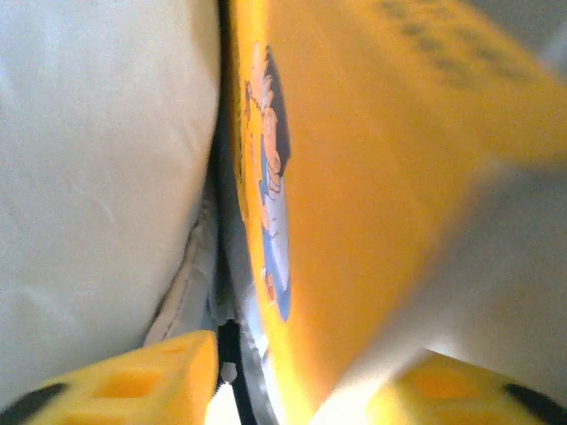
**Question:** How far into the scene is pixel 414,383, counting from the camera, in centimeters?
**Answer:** 6.8 cm

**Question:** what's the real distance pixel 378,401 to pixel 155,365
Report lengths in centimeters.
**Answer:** 4.6 cm

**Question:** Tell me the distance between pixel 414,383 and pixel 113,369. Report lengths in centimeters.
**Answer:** 6.0 cm

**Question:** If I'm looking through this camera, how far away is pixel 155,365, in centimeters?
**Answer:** 7.2 cm

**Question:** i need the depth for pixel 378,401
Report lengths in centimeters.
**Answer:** 6.9 cm

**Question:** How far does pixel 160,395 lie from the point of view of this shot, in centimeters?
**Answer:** 6.1 cm

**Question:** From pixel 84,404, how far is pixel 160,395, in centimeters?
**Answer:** 1.2 cm

